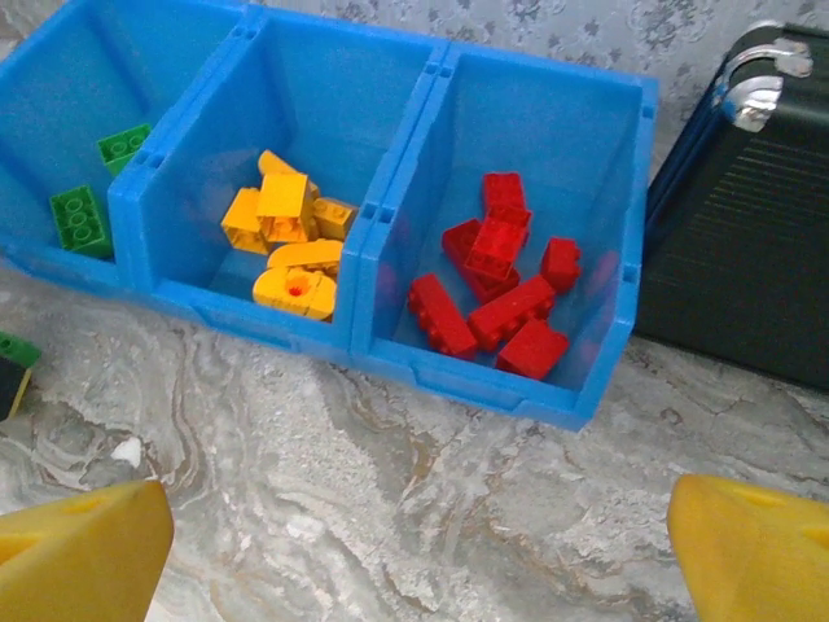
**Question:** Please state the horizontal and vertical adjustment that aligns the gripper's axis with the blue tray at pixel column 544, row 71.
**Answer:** 92 mm to the right; 74 mm up

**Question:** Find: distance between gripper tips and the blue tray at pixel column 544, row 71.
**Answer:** 348 mm

